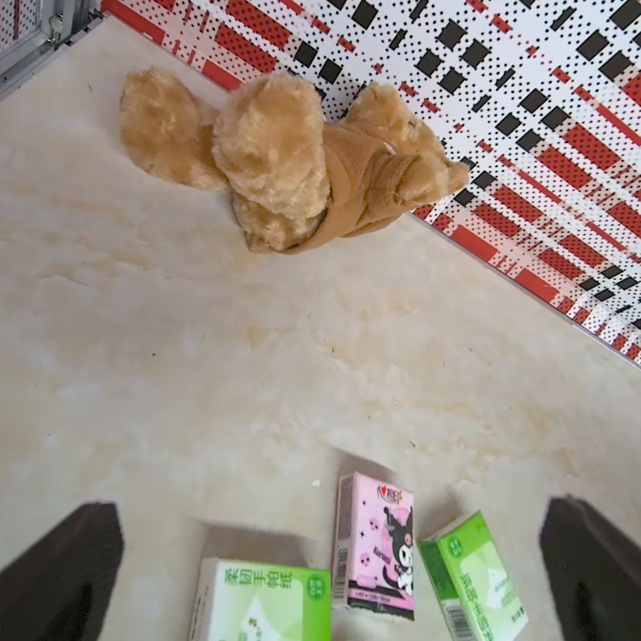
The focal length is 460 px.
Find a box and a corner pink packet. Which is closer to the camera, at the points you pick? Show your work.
Box: pixel (261, 621), depth: about 24.7 cm
Corner pink packet: pixel (375, 506), depth: about 31.4 cm
Depths: 24.7 < 31.4
Closer to the camera: box
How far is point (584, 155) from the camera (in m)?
0.511
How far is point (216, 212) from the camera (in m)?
0.405
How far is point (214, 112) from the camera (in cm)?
34.3
